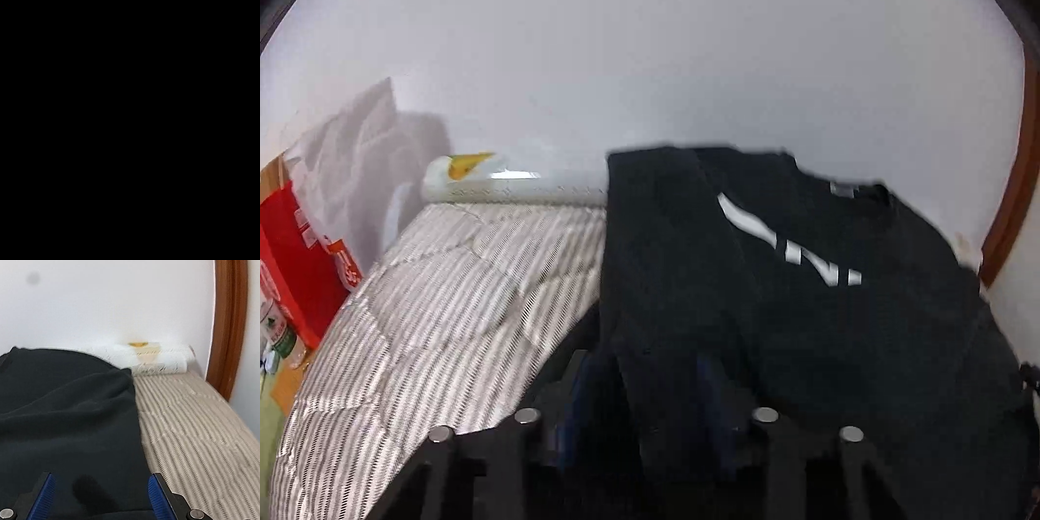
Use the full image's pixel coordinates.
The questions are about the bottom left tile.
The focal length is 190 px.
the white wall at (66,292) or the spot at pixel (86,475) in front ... spot at pixel (86,475)
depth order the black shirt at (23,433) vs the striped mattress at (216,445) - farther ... striped mattress
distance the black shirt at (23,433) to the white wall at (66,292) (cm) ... 29.0
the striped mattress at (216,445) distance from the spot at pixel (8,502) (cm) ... 22.4
